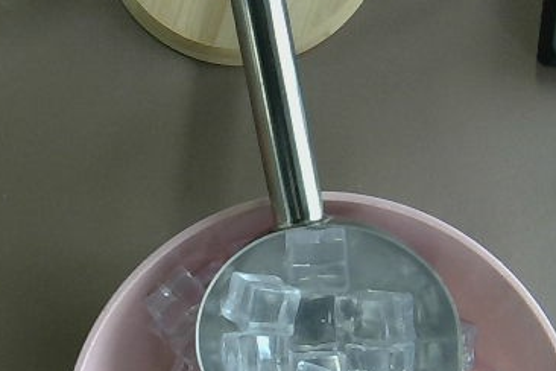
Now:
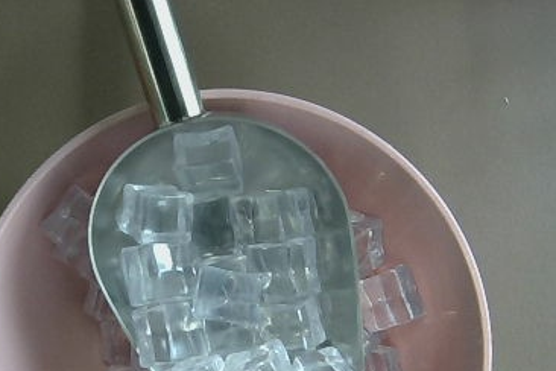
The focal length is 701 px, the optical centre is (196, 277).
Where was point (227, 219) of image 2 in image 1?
[330, 316]
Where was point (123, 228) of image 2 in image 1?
[227, 314]
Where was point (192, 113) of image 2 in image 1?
[314, 217]
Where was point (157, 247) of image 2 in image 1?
[260, 338]
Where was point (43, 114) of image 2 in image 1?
[144, 185]
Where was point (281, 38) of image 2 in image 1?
[383, 133]
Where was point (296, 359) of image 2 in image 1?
out of view
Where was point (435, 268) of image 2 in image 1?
out of view
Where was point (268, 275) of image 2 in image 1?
out of view
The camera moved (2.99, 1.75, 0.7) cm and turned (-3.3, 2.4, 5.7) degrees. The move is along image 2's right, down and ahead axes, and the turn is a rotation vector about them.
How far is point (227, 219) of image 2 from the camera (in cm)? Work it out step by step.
Match in image 1: (330, 316)
Lens distortion: small
Corrected for the turn = (330, 316) rotated by (3.3, -2.4, -5.7) degrees = (301, 264)
Disparity in x = 301 - 227 = 74 px
Pixels from centre = 301 - 196 = 105 px
Depth = (focal length · move right - pixels from centre · move ahead) / disparity = (701 · 2.99 - 105 · 0.7) / 74 = (2095.99 - 73.5) / 74 = 2022.49 / 74 = 27.3 cm
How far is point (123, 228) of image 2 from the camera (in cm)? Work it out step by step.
Match in image 1: (227, 314)
Lens distortion: small
Corrected for the turn = (227, 314) rotated by (3.3, -2.4, -5.7) degrees = (199, 272)
Disparity in x = 199 - 123 = 76 px
Pixels from centre = 199 - 196 = 3 px
Depth = (focal length · move right - pixels from centre · move ahead) / disparity = (701 · 2.99 - 3 · 0.7) / 76 = (2095.99 - 2.1) / 76 = 2093.89 / 76 = 27.6 cm
